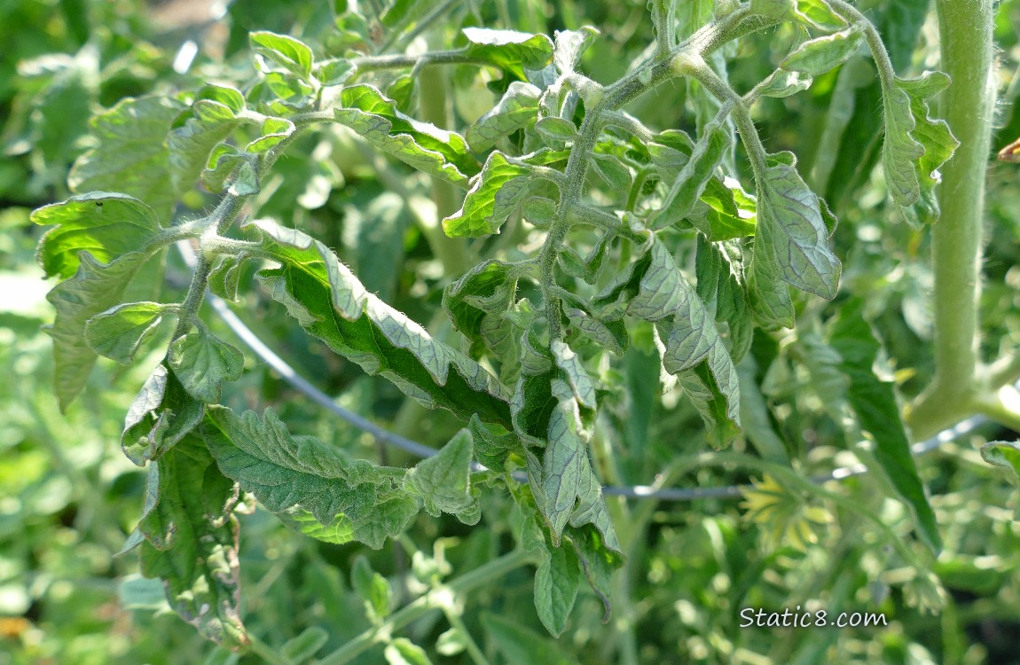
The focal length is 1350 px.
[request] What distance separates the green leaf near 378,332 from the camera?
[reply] 12.6 in
